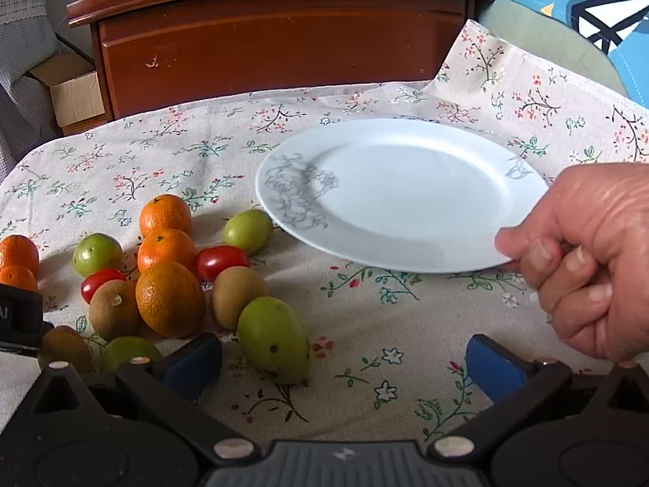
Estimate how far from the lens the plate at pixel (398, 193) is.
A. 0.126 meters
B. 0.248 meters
B
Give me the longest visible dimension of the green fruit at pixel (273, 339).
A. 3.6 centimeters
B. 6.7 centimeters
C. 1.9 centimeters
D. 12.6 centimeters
A
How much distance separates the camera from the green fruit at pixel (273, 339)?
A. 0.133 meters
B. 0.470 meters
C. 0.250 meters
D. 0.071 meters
A
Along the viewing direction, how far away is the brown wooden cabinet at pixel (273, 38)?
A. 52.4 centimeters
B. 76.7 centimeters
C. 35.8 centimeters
C
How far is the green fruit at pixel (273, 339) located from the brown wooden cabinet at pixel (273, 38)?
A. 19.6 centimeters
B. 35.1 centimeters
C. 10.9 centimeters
B
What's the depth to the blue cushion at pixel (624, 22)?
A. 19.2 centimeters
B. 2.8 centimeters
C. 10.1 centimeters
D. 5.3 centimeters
A
